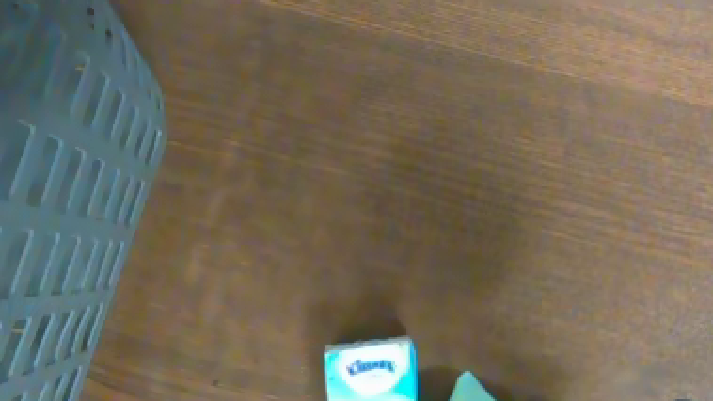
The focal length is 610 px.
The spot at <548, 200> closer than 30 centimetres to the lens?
no
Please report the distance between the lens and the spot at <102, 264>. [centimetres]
34.6 centimetres.
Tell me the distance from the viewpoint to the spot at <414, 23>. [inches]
Approximately 16.1 inches.
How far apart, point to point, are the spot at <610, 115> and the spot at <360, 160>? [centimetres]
Estimated: 16.6 centimetres.
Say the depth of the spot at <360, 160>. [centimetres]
Close to 39.8 centimetres.
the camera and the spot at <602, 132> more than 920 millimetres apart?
no
